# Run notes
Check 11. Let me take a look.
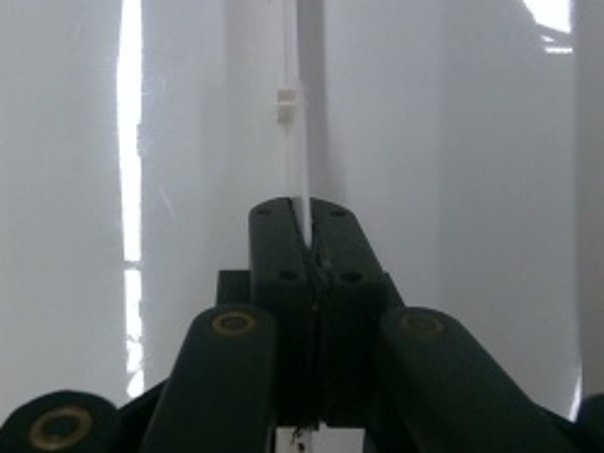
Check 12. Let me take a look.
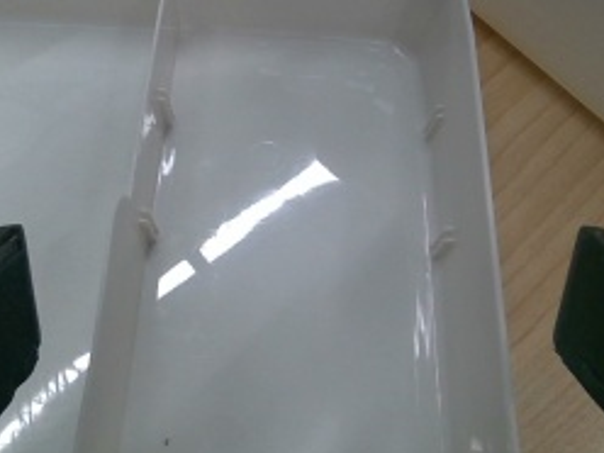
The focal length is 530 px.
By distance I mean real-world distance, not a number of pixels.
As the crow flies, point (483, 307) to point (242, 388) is 6cm.
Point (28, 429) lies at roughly 13cm from the camera.
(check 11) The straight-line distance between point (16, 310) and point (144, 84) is 9cm.
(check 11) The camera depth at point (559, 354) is 18cm.
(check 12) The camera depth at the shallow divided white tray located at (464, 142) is 15cm.
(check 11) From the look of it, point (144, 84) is 17cm from the camera.
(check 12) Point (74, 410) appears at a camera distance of 13cm.
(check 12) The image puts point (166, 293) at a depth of 14cm.
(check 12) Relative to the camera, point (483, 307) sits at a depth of 13cm.
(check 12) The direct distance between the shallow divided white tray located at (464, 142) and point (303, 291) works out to 6cm.
